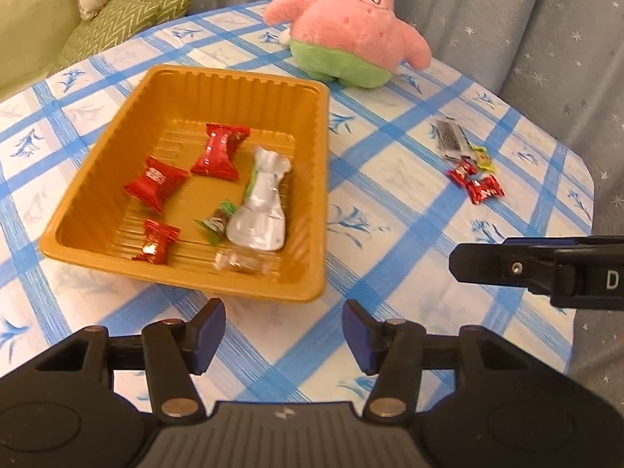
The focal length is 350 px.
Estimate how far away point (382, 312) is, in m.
0.291
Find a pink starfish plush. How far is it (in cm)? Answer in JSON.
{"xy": [347, 33], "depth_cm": 40.8}
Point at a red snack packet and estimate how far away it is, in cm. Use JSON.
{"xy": [216, 162], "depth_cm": 34.8}
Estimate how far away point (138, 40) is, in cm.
54.6
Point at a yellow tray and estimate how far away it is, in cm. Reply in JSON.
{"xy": [94, 228], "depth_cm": 27.6}
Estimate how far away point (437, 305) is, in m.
0.298
